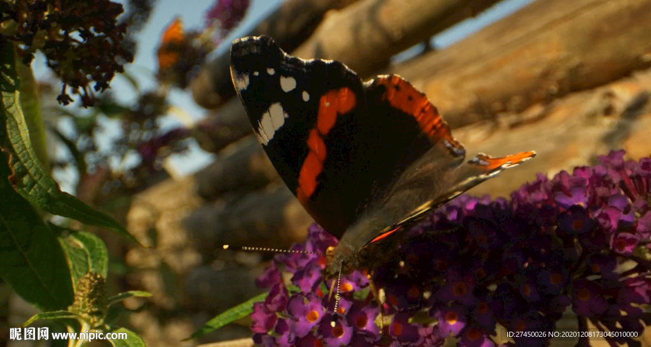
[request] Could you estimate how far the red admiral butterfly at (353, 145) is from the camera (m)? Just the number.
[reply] 0.095
